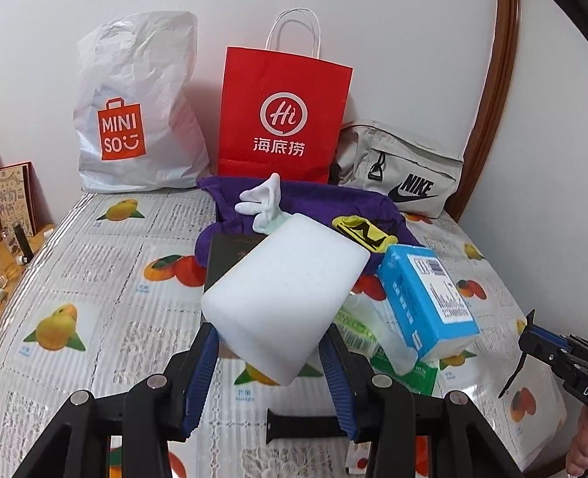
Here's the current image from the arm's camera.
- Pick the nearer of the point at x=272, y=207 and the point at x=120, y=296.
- The point at x=120, y=296, it seems.
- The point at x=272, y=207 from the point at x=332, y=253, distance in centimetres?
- About 26.4 centimeters apart.
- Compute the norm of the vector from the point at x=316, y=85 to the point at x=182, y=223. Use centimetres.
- Straight line: 33.7 centimeters.
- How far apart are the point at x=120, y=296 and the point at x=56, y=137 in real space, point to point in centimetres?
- Around 54.5 centimeters.
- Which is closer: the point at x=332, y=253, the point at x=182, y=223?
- Going with the point at x=332, y=253.
